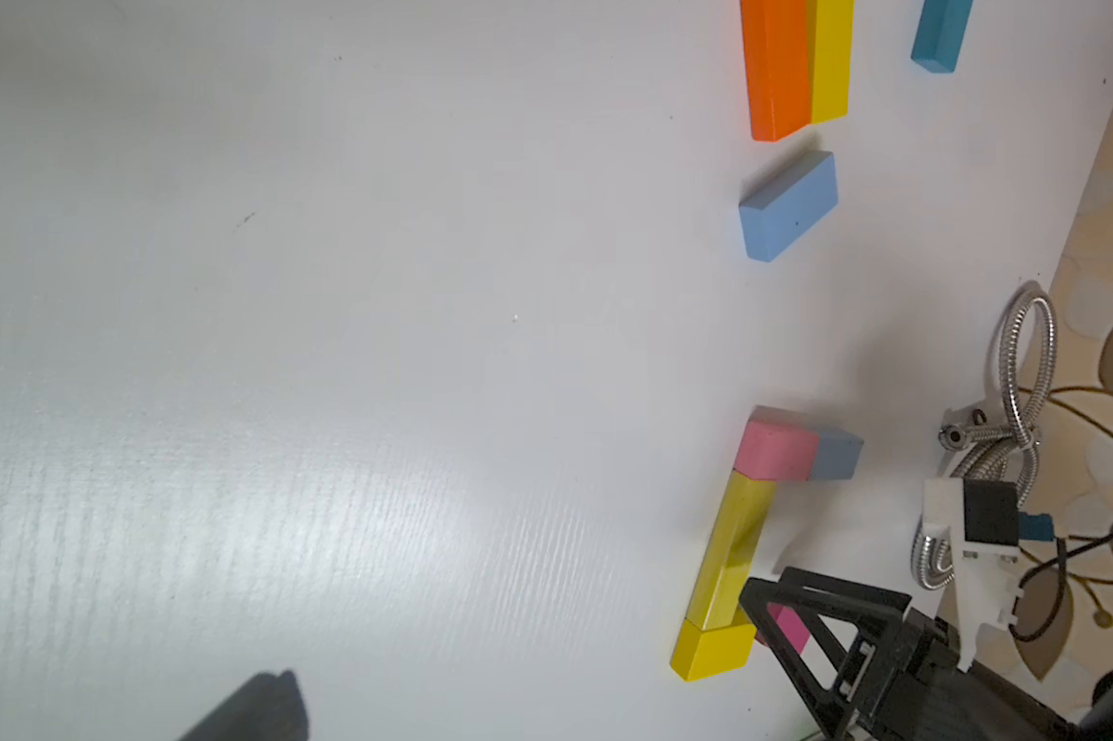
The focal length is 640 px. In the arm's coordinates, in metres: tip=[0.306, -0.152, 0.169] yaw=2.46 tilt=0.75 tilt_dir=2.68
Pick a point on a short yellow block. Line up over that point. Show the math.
Short yellow block: at (746, 500)
Going straight down, the gripper lands at: (290, 395)
Gap right in the image ≈ 0.222 m
Gap up in the image ≈ -0.118 m
Image right, in the arm's axes = (cos(yaw), sin(yaw)) = (cos(2.46), sin(2.46)) = (-0.777, 0.630)
Image up, in the arm's axes = (-sin(yaw), cos(yaw)) = (-0.630, -0.777)
Move = gap right * image right + gap up * image up = 0.222 * (-0.777, 0.630) + (-0.118) * (-0.630, -0.777) = (-0.098, 0.232) m
Goal = tip + move = (0.306, -0.152) + (-0.098, 0.232) = (0.208, 0.080) m
Length of the move = sqrt((-0.098)^2 + 0.232^2) = 0.252 m
Lined up before moving (within 0.02 m)? 0.252 >= 0.02, so no
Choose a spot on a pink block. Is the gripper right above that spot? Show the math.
Pink block: at (779, 449)
Going straight down, the gripper lands at: (290, 395)
Gap right in the image ≈ 0.245 m
Gap up in the image ≈ -0.094 m
Image right, in the arm's axes = (cos(yaw), sin(yaw)) = (cos(2.46), sin(2.46)) = (-0.777, 0.630)
Image up, in the arm's axes = (-sin(yaw), cos(yaw)) = (-0.630, -0.777)
Move = gap right * image right + gap up * image up = 0.245 * (-0.777, 0.630) + (-0.094) * (-0.630, -0.777) = (-0.131, 0.227) m
Goal = tip + move = (0.306, -0.152) + (-0.131, 0.227) = (0.175, 0.075) m
Length of the move = sqrt((-0.131)^2 + 0.227^2) = 0.262 m
Lined up (within 0.02 m)? 0.262 >= 0.02, so no
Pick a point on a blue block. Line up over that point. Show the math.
Blue block: at (798, 196)
Going straight down, the gripper lands at: (290, 395)
Gap right in the image ≈ 0.237 m
Gap up in the image ≈ 0.041 m
Image right, in the arm's axes = (cos(yaw), sin(yaw)) = (cos(2.46), sin(2.46)) = (-0.777, 0.630)
Image up, in the arm's axes = (-sin(yaw), cos(yaw)) = (-0.630, -0.777)
Move = gap right * image right + gap up * image up = 0.237 * (-0.777, 0.630) + 0.041 * (-0.630, -0.777) = (-0.210, 0.117) m
Goal = tip + move = (0.306, -0.152) + (-0.210, 0.117) = (0.096, -0.035) m
Length of the move = sqrt((-0.210)^2 + 0.117^2) = 0.240 m
Lined up before moving (within 0.02 m)? 0.240 >= 0.02, so no
